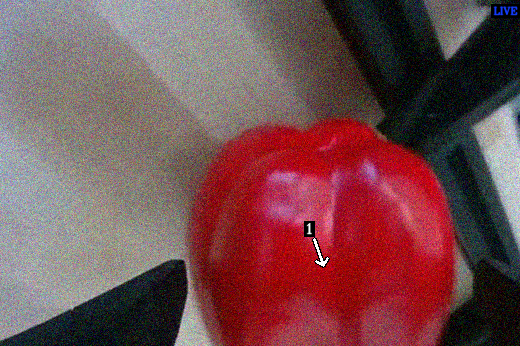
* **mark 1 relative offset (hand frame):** 6 millimetres left; 14 millimetres up; 16 millimetres back.
